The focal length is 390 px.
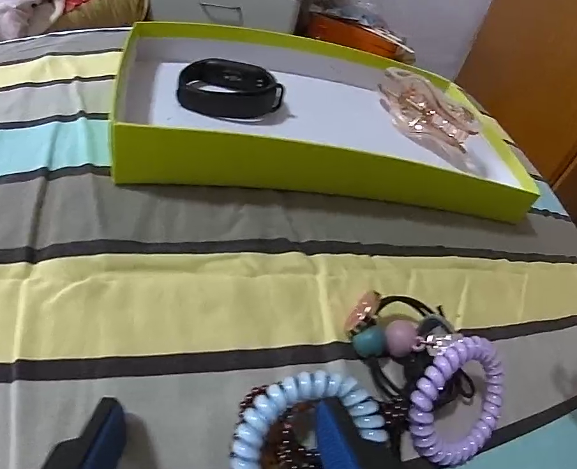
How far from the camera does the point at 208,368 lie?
130 millimetres

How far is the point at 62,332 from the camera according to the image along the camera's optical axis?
120mm

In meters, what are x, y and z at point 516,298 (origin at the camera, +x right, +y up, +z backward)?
(0.142, -0.032, -0.212)

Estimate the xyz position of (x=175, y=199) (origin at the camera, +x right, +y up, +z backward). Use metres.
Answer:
(-0.052, 0.017, -0.177)

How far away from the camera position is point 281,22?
2.984ft

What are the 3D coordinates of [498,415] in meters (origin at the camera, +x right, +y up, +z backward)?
(0.096, -0.072, -0.142)

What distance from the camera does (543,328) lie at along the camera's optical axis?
20.5cm

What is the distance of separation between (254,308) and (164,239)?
0.049 metres

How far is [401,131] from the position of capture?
11.32 inches

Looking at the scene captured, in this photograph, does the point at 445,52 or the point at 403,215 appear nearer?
the point at 403,215

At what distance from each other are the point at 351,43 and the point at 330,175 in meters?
1.129

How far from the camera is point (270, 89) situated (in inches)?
9.06

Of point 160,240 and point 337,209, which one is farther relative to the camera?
point 337,209

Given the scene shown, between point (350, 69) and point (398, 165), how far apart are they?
0.506ft

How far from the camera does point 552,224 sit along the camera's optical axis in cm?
29.7

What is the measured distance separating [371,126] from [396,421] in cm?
21.1

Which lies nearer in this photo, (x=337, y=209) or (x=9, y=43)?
(x=337, y=209)

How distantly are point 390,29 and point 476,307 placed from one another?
138.7 cm

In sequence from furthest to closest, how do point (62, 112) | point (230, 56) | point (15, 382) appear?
point (230, 56)
point (62, 112)
point (15, 382)

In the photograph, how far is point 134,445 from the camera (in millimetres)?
104

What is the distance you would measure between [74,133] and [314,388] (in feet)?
0.597

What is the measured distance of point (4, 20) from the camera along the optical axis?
42.5 cm

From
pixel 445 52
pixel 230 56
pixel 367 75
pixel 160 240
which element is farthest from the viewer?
pixel 445 52
